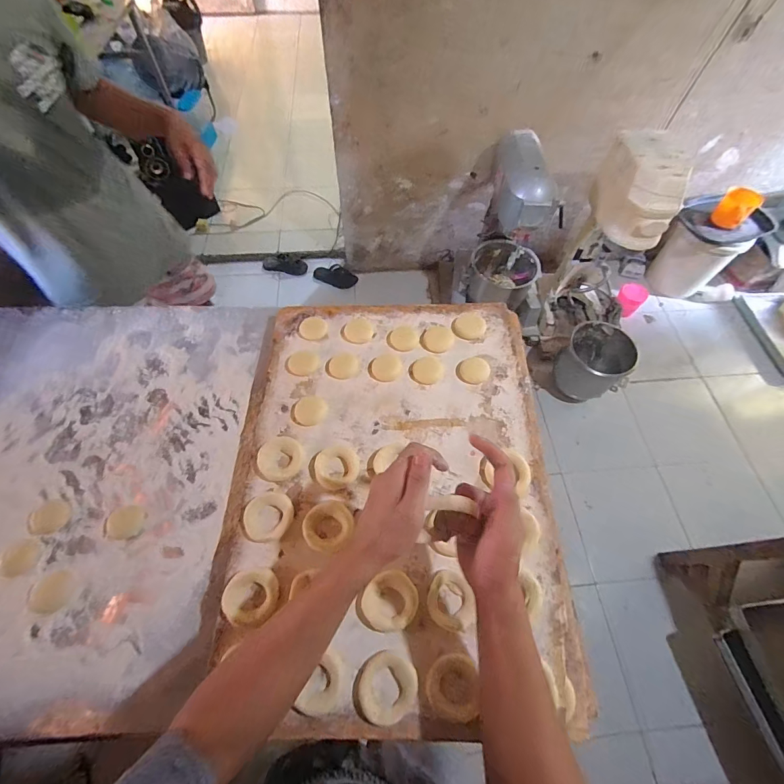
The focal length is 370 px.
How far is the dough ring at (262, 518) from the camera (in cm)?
50.0
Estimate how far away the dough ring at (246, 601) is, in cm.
45.7
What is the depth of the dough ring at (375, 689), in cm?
41.2
